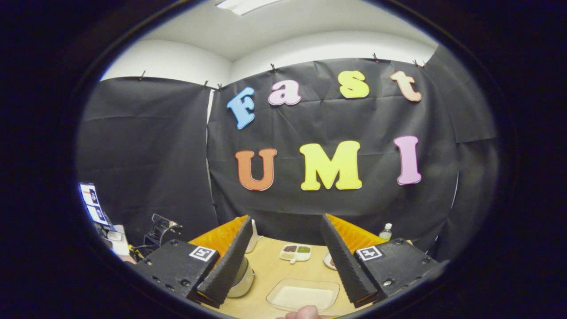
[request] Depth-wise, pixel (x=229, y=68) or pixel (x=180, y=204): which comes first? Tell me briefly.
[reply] Measured from the camera, the closer of pixel (x=229, y=68) and pixel (x=180, y=204) is pixel (x=180, y=204).
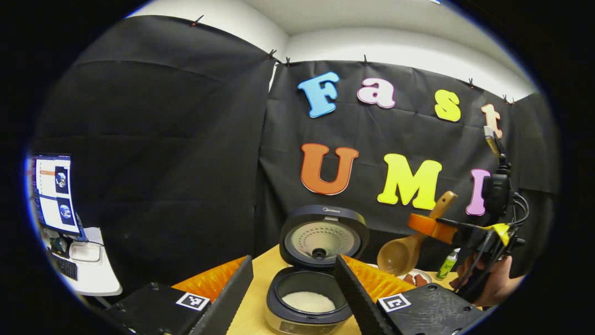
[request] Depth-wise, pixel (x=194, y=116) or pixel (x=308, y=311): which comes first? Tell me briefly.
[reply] Measured from the camera, the closer of pixel (x=194, y=116) and pixel (x=308, y=311) is pixel (x=308, y=311).
